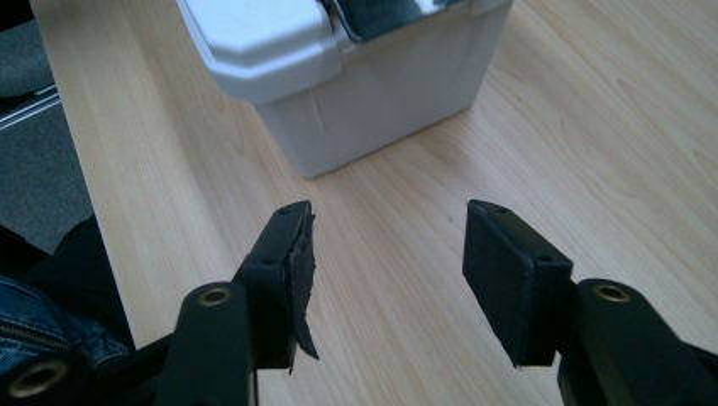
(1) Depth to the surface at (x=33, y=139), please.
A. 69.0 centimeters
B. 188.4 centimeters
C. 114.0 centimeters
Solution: C
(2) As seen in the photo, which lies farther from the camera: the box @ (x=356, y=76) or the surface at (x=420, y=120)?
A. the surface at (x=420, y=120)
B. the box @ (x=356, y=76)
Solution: A
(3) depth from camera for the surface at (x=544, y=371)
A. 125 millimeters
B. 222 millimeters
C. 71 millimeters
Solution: B
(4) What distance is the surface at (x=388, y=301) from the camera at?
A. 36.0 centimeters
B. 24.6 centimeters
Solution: B
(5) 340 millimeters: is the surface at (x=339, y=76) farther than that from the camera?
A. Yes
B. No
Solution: B
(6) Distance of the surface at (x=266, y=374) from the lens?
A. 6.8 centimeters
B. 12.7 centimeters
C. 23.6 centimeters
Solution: C
